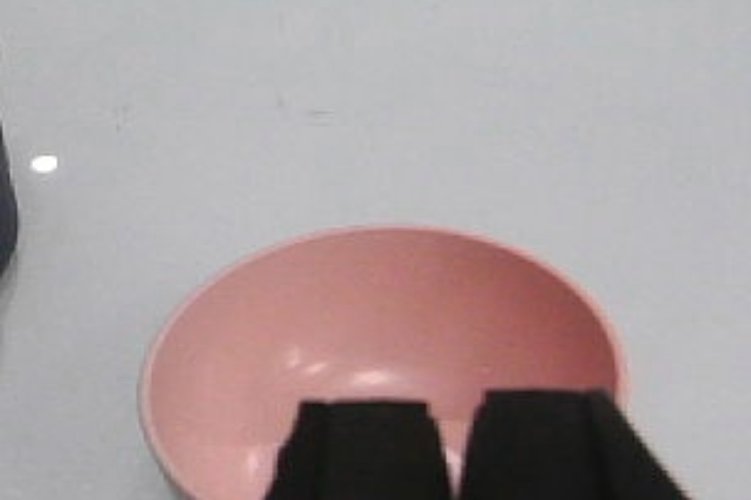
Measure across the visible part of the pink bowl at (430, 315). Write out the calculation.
True span ~ 14.2 cm
Edges: (144, 429), (579, 292)
Apparent span = sqrt((579 - 144)**2 + (429 - 292)**2) = 456 px
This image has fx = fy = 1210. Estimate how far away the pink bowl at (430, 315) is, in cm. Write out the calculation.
Distance = focal length * true span / apparent span = 1210 * 14.2 / 456 = 37.7 cm
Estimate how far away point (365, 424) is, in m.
0.105
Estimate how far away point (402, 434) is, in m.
0.102
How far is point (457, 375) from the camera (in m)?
0.407
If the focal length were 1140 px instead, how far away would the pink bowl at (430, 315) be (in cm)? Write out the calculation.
Distance = focal length * true span / apparent span = 1140 * 14.2 / 456 = 35.5 cm
